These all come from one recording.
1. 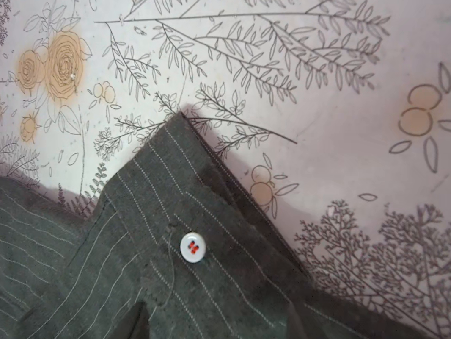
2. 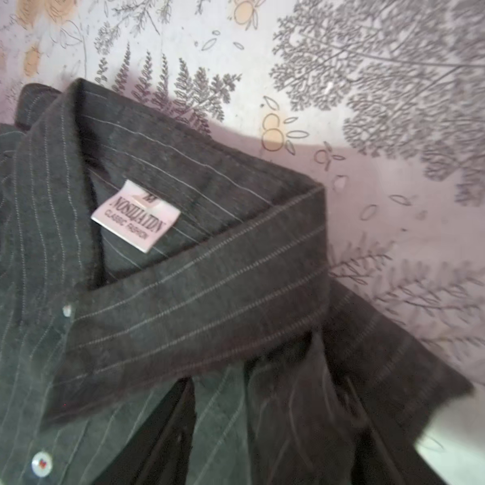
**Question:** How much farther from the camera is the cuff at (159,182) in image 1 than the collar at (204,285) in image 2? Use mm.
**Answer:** 25 millimeters.

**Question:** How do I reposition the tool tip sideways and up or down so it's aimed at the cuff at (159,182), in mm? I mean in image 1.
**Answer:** 27 millimeters to the left and 15 millimeters up.

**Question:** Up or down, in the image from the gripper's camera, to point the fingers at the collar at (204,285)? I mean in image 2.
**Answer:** Up.

